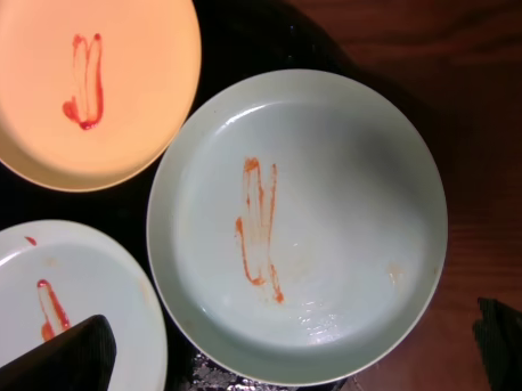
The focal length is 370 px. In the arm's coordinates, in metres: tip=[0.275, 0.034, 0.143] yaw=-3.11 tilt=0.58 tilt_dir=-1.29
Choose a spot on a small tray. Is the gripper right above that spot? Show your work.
Small tray: at (261, 39)
Spot straight below the gripper: (319, 289)
Gap right in the picture ≈ -0.041 m
Gap up in the picture ≈ 0.168 m
Picture right, in the arm's axes = (cos(yaw), sin(yaw)) = (cos(-3.11), sin(-3.11)) = (-1.000, -0.032)
Picture up, in the arm's axes = (-sin(yaw), cos(yaw)) = (0.032, -1.000)
Move = gap right × picture right + gap up × picture up = -0.041 × (-1.000, -0.032) + 0.168 × (0.032, -1.000) = (0.046, -0.167) m
Goal = tip + move = (0.275, 0.034) + (0.046, -0.167) = (0.321, -0.133) m
Distance to move = √(0.046² + (-0.167)²) = 0.173 m
Lined up (within 0.02 m)? 0.173 ≥ 0.02, so no
